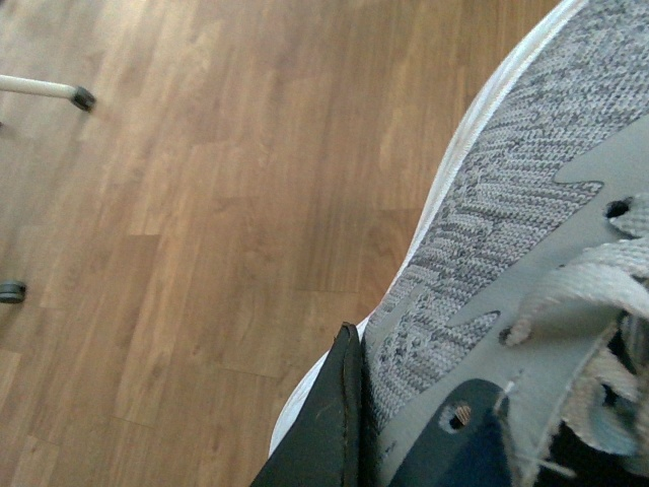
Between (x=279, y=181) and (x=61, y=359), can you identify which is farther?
(x=61, y=359)

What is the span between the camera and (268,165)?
702 millimetres

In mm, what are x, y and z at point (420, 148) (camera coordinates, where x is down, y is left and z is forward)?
(-139, -133, 559)

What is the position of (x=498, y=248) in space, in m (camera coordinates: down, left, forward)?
(0.000, -0.032, 0.074)

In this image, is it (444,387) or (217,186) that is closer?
(444,387)

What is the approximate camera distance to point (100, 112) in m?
1.04

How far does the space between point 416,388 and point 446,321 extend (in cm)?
1.3

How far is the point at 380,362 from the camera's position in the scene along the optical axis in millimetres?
82

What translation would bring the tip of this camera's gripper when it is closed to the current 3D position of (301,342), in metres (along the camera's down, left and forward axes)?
(0.110, 0.041, 0.472)

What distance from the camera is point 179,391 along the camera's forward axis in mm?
657

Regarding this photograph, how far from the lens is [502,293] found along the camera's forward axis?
67mm

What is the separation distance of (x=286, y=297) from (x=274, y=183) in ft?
0.66

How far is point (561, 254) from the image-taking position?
64 mm

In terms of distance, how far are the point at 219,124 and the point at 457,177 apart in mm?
777

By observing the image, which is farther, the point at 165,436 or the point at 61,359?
the point at 61,359

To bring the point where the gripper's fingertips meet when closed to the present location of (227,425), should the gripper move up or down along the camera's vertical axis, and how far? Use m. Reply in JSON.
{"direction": "down", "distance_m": 0.237}

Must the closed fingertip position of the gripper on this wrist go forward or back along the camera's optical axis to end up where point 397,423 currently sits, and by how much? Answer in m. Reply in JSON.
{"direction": "back", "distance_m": 0.033}

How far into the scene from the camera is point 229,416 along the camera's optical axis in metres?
0.59

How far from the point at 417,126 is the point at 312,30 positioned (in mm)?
313

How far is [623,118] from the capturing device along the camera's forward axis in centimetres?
6.9

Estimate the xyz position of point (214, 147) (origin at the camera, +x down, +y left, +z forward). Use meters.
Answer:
(-0.198, 0.214, 0.789)

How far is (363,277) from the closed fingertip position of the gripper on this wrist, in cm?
45.3

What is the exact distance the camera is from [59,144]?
3.615ft

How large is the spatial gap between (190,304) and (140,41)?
76.8cm

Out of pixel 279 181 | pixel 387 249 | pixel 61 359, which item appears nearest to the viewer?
pixel 387 249

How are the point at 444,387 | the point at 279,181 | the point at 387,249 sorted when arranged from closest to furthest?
1. the point at 444,387
2. the point at 387,249
3. the point at 279,181

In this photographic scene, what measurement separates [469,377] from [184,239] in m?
0.76
